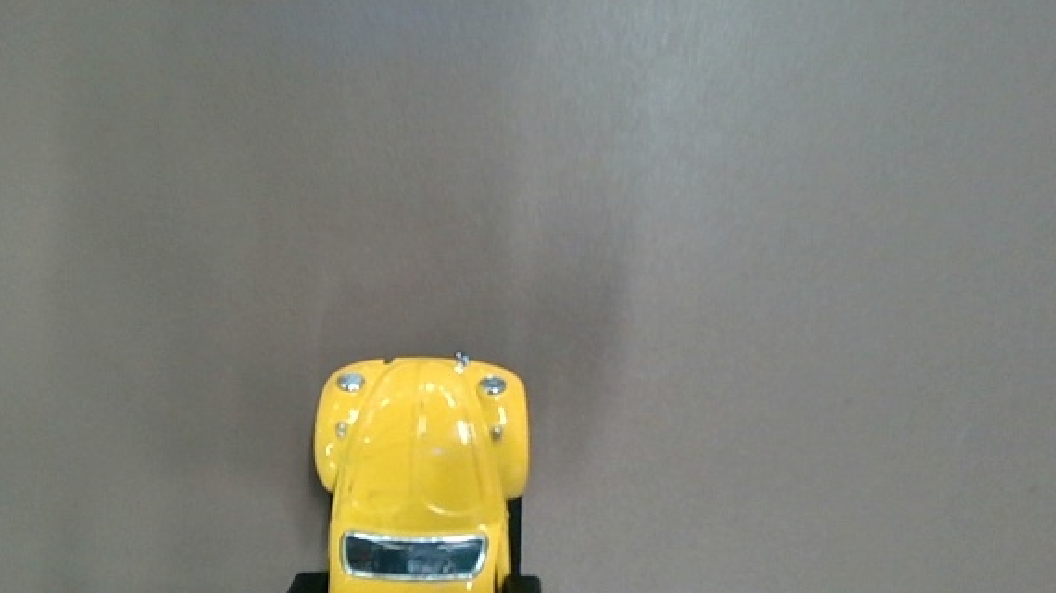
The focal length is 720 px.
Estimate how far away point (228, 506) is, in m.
0.182
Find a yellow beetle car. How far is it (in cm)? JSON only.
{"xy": [419, 575], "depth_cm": 14.3}
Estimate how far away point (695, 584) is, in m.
0.183
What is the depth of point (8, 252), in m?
0.177
